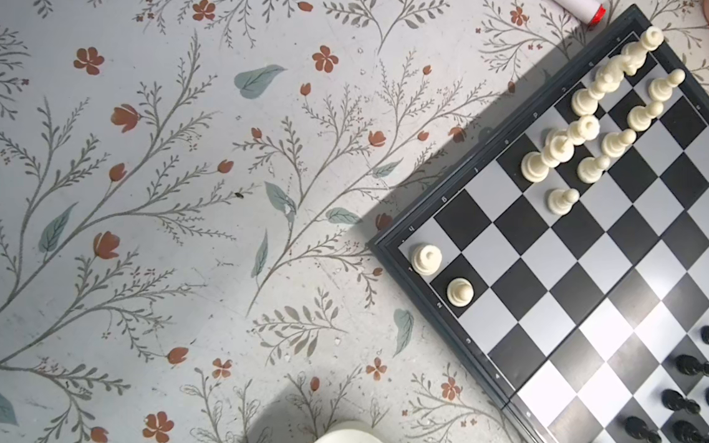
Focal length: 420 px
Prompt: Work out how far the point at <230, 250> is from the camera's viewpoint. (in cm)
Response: Approx. 28.0 centimeters

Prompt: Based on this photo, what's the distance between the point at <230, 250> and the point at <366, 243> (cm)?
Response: Approx. 8.6 centimeters

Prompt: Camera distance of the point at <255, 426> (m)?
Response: Approx. 0.265 meters

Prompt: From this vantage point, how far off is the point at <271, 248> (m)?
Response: Approx. 0.279 meters

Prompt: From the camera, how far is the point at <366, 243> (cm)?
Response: Approx. 25.9 centimeters

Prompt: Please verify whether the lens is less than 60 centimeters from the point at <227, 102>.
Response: Yes

